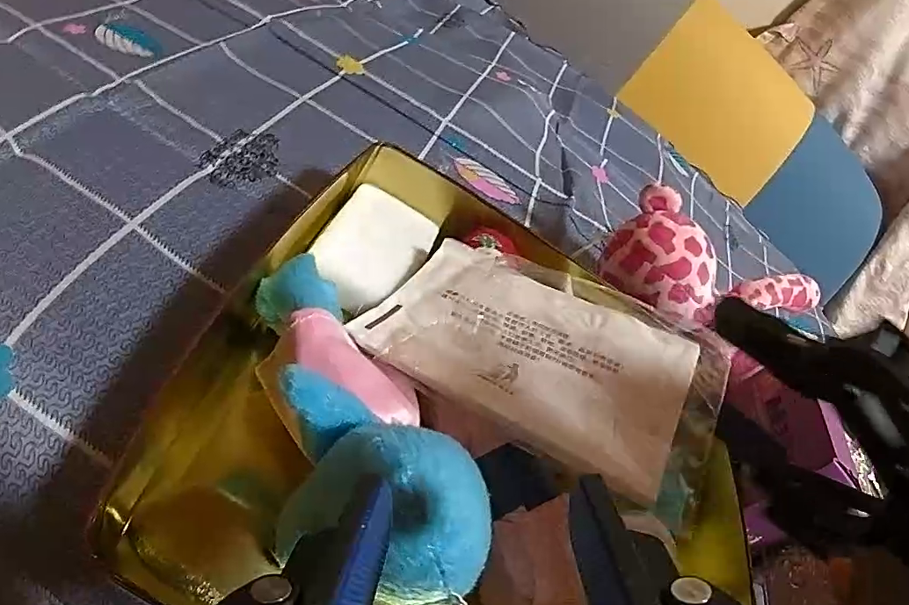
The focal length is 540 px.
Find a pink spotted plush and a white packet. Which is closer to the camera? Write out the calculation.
Pink spotted plush: at (659, 257), depth ≈ 37.0 cm
White packet: at (581, 380), depth ≈ 23.8 cm
Comparison: 23.8 < 37.0
Answer: white packet
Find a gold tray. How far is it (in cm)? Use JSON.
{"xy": [185, 519], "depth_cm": 16.6}
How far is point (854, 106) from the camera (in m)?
1.024
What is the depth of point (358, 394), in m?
0.182
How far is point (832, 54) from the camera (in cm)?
97.2
